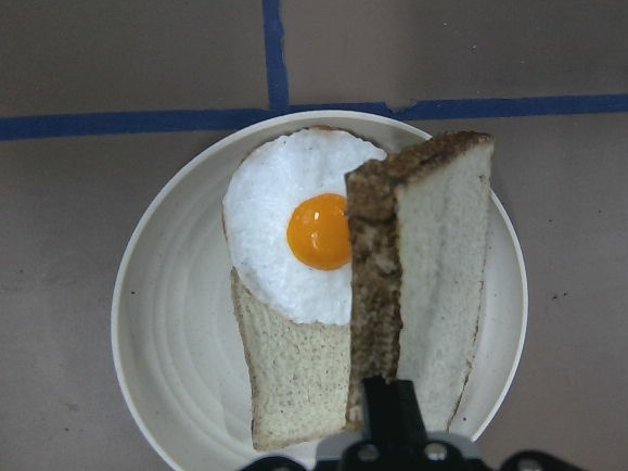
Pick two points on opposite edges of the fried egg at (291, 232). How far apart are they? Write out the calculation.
Physical size ~ 8.6 cm
Edge pixels: (274, 309), (315, 127)
Size in pixels = sqrt((315 - 274)**2 + (309 - 127)**2) = 187 px
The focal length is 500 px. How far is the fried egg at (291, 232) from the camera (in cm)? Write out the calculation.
Distance from the camera = focal length * physical size / size in pixels = 500 * 8.6 / 187 = 23.0 cm
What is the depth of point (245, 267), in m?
0.228
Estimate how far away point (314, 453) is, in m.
0.263
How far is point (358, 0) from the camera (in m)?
0.248
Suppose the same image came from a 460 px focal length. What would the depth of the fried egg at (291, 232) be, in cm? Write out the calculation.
Distance from the camera = focal length * physical size / size in pixels = 460 * 8.6 / 187 = 21.2 cm
